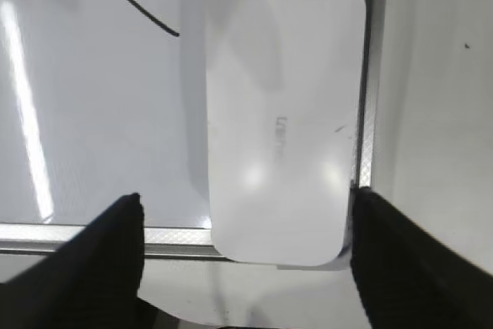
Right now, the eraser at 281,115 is 57 mm from the gripper tips.
